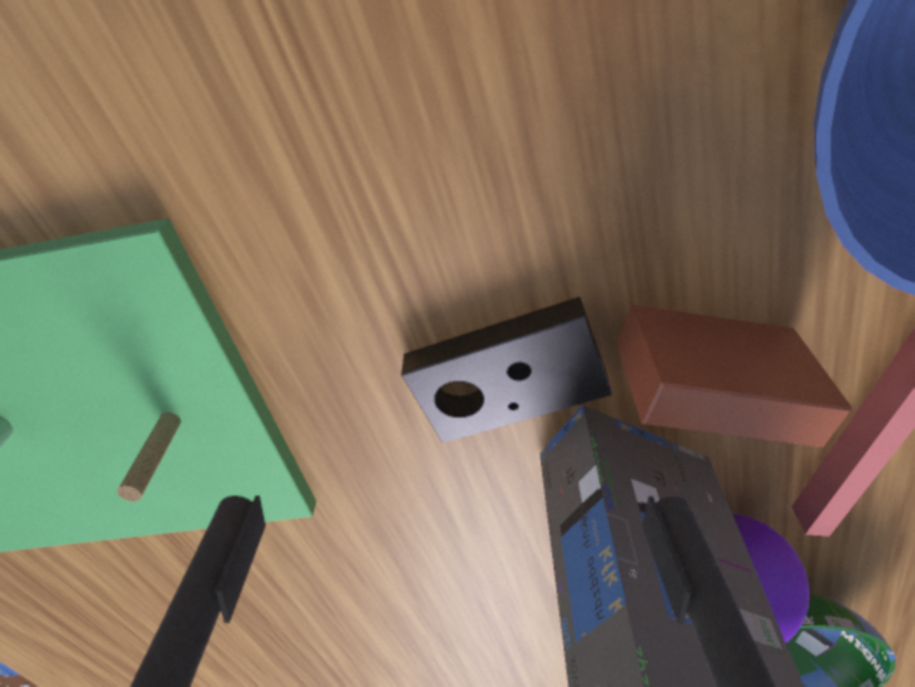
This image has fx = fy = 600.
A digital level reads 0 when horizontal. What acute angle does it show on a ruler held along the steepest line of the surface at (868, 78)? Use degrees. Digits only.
35
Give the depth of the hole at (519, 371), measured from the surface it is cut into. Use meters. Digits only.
0.007
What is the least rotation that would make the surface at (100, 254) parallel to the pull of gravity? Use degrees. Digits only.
90
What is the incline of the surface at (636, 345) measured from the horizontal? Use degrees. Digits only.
90
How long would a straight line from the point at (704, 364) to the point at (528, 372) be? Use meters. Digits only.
0.059
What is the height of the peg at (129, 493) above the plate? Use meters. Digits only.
0.036
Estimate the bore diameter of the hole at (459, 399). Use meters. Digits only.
0.019
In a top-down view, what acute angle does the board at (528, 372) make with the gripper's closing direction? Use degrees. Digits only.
23
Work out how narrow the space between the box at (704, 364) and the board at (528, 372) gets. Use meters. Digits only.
0.007
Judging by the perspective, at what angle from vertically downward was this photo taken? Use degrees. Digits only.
37
